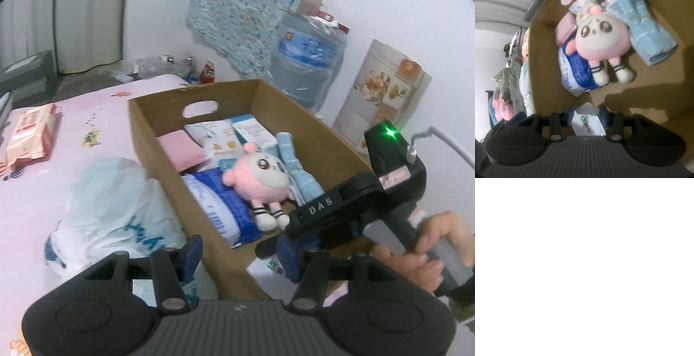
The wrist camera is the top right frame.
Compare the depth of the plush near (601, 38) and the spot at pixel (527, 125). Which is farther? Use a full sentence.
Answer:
From the camera's viewpoint, the farther of the plush near (601, 38) and the spot at pixel (527, 125) is the plush near (601, 38).
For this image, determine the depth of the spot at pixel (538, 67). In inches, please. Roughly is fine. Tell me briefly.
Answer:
The spot at pixel (538, 67) sits 8 inches from the camera.
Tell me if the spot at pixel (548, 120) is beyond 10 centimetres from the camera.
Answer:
no
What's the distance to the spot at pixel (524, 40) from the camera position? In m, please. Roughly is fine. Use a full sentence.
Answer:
The distance between the lens and the spot at pixel (524, 40) is 0.48 metres.
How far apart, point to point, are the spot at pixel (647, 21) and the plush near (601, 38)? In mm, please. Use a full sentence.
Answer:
The Euclidean distance from the spot at pixel (647, 21) to the plush near (601, 38) measures 79 millimetres.
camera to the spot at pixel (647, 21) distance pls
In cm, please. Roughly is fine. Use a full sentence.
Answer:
Along the camera's viewing axis, the spot at pixel (647, 21) is 11 centimetres out.
